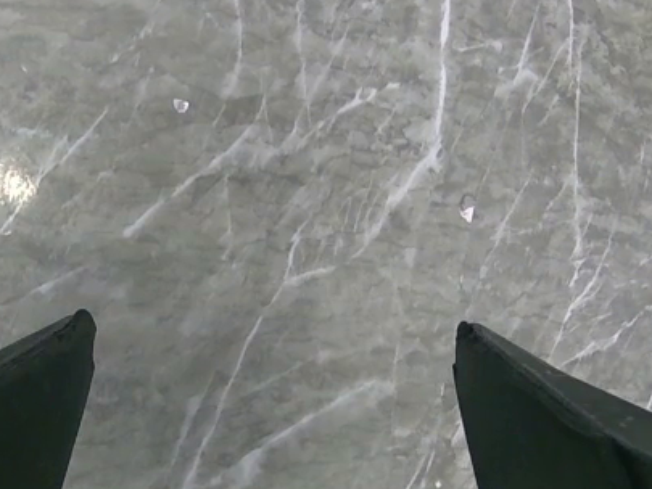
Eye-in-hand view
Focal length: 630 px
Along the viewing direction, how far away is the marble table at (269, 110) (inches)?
~12.4 in
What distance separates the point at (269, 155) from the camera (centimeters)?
~31.5 cm
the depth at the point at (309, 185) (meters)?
~0.325 m
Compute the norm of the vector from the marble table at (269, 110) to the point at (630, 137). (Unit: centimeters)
~26.4 cm
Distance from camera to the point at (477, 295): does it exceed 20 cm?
yes
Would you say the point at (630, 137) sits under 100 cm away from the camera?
yes
